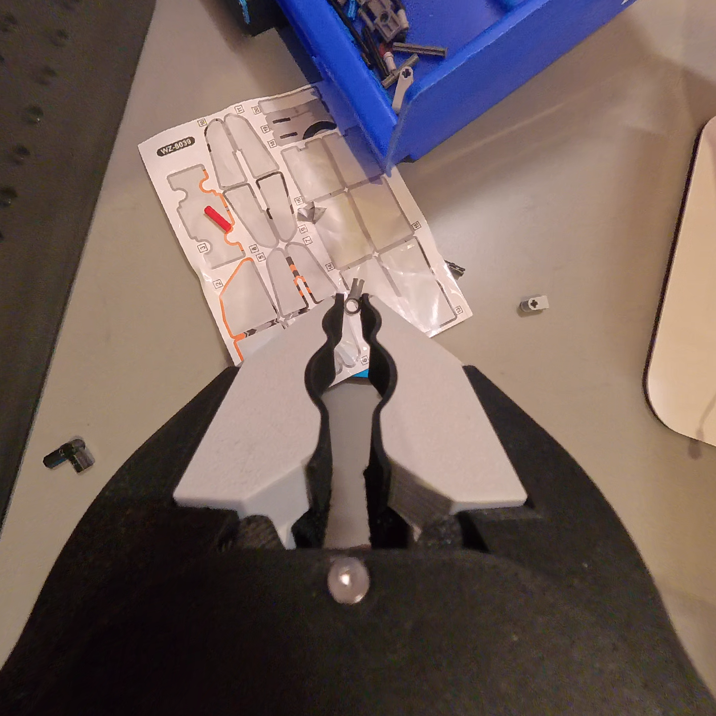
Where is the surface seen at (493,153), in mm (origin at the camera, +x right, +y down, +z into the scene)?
(85, -131, 219)

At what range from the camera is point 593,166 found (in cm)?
22.8

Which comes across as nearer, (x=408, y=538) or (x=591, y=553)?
(x=591, y=553)

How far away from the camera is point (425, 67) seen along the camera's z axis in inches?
7.56

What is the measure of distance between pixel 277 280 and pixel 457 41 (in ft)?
0.57

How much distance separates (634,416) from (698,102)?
225mm

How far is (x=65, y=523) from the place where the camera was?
182 millimetres

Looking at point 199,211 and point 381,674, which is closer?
point 381,674

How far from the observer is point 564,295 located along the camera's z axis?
0.22 m

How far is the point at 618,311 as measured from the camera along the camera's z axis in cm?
22.8

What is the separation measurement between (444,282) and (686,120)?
8.41 inches

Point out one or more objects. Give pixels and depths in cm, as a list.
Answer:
- dark perforated mat (9, 137): 16.3 cm
- black elbow connector (70, 456): 17.6 cm
- sticker sheet (295, 225): 20.1 cm
- small grey connector (533, 303): 21.7 cm
- beige tabletop (550, 206): 22.3 cm
- short red pin (217, 216): 19.2 cm

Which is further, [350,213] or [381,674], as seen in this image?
[350,213]

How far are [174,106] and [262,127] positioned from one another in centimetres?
5.0

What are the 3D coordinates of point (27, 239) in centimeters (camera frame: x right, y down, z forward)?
(-15.8, -5.8, 16.5)

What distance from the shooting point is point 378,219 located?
0.21 metres

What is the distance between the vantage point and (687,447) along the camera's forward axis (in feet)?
0.76

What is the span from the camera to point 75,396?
0.18 metres
